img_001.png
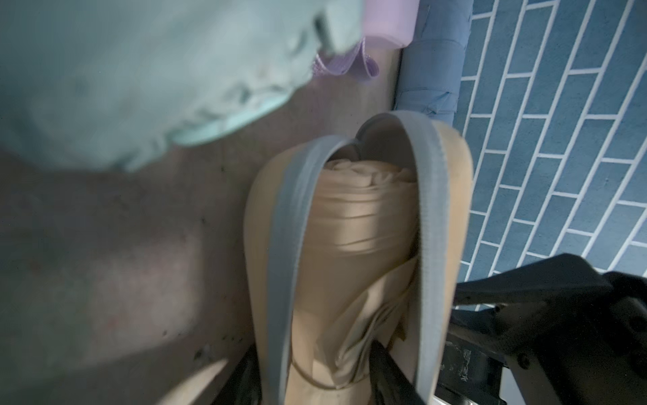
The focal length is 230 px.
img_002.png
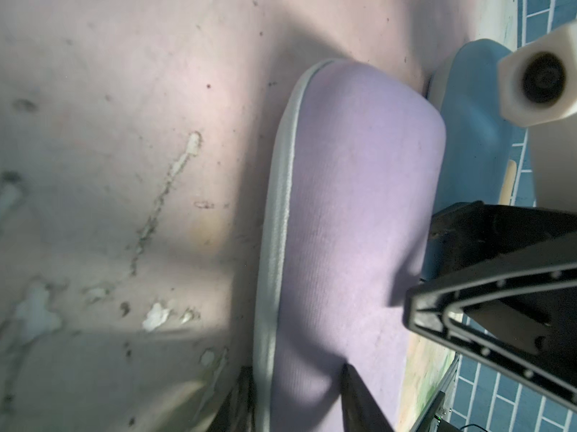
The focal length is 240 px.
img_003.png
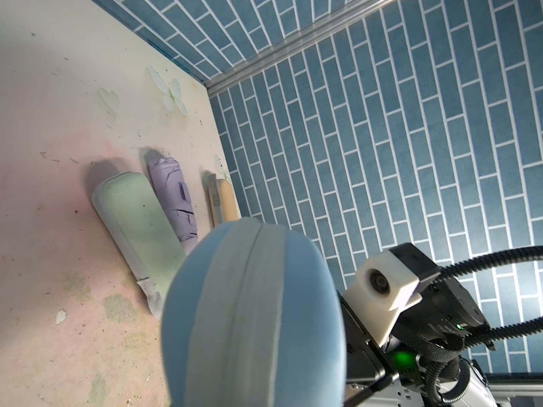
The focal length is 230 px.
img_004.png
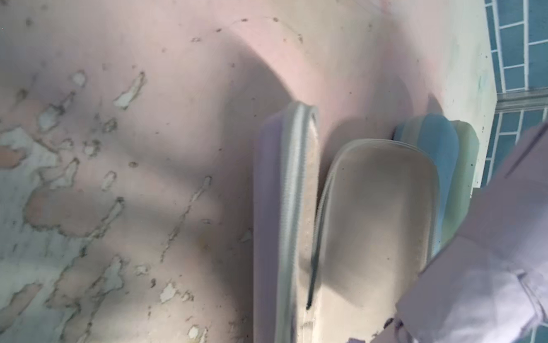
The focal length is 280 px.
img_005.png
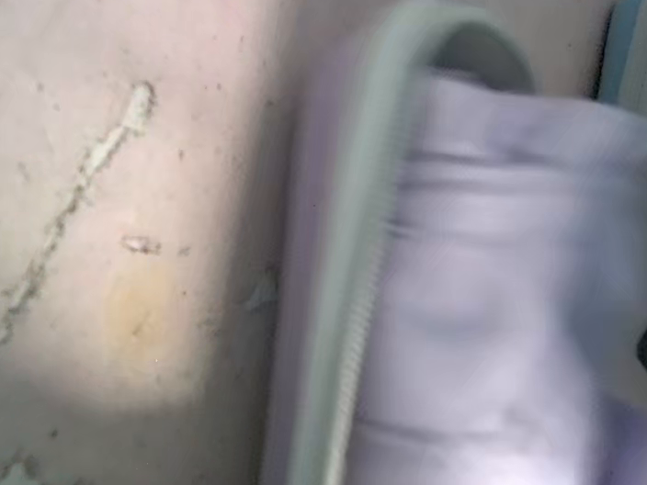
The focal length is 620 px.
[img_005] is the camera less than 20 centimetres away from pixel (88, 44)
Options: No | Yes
Yes
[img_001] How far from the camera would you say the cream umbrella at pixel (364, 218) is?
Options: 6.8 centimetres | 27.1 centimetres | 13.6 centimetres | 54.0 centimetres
6.8 centimetres
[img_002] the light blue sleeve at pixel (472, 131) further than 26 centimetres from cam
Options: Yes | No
No
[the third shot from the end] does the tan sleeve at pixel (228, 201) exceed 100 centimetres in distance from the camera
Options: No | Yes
No
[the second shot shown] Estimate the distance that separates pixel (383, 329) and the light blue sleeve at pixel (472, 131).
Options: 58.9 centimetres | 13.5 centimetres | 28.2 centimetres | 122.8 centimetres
13.5 centimetres
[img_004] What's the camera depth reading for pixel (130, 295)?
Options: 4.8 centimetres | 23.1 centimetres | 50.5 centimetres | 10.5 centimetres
10.5 centimetres
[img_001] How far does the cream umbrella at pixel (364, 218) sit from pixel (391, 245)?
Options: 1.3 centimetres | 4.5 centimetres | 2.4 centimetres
1.3 centimetres
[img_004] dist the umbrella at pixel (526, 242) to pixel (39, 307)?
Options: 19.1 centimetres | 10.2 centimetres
19.1 centimetres
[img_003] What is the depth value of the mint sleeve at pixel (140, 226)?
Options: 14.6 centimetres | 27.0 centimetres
27.0 centimetres
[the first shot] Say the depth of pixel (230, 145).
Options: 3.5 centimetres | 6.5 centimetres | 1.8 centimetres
6.5 centimetres
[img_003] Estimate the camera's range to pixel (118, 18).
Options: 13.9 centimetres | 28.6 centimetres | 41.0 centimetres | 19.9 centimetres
41.0 centimetres
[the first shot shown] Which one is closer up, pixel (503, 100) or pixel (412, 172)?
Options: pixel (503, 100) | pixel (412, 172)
pixel (412, 172)
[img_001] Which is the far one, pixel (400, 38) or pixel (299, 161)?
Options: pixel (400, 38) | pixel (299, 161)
pixel (400, 38)
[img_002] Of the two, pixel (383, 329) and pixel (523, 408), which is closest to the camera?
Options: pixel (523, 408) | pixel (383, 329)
pixel (383, 329)
